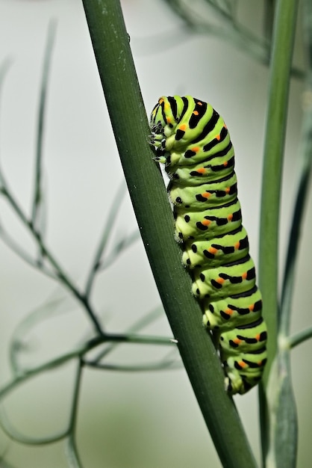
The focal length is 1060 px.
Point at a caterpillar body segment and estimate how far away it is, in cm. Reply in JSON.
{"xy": [213, 232], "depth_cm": 14.0}
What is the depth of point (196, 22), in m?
0.193
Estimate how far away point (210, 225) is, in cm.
14.0
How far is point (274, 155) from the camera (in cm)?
12.6
